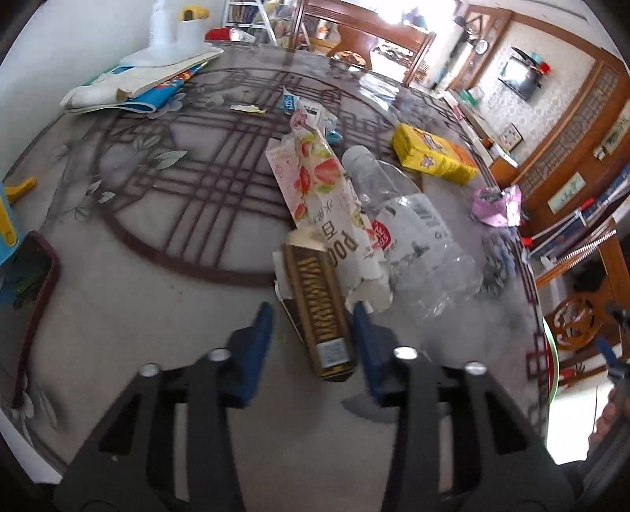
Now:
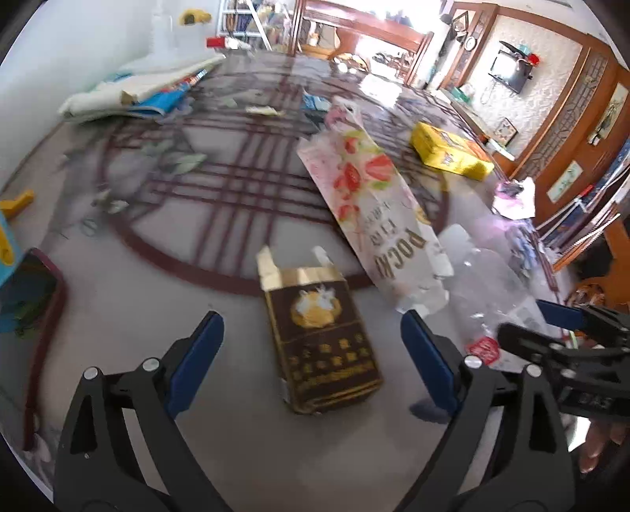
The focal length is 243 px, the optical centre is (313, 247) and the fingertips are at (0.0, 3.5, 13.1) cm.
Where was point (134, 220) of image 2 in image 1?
[119, 210]
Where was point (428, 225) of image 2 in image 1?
[363, 229]
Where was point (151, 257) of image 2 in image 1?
[130, 243]
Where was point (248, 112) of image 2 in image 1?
[233, 110]
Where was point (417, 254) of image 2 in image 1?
[349, 256]
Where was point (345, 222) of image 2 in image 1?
[302, 220]
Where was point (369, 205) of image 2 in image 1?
[315, 207]
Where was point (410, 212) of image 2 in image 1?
[347, 216]
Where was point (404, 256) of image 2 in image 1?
[339, 257]
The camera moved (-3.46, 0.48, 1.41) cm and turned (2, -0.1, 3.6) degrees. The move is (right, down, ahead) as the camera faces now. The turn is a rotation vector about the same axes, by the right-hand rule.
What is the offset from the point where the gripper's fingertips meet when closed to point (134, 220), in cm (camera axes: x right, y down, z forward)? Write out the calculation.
In image 1: (119, 210)
Lens distortion: too large to triangulate
Estimated depth ≈ 14.8 cm
Right of the camera ≈ -13.7 cm
Down from the camera ≈ -2.0 cm
Offset = (right, down, depth) − fingertips = (-13.7, -2.0, 14.8) − (0.0, 3.5, 13.1) = (-13.7, -5.5, 1.7) cm
Between the fingers? no
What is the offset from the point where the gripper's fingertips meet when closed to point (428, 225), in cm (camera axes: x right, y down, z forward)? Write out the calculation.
In image 1: (363, 229)
Lens distortion: too large to triangulate
Estimated depth ≈ 12.1 cm
Right of the camera ≈ 6.3 cm
Down from the camera ≈ -1.2 cm
Offset = (right, down, depth) − fingertips = (6.3, -1.2, 12.1) − (0.0, 3.5, 13.1) = (6.3, -4.7, -1.0) cm
Between the fingers? no
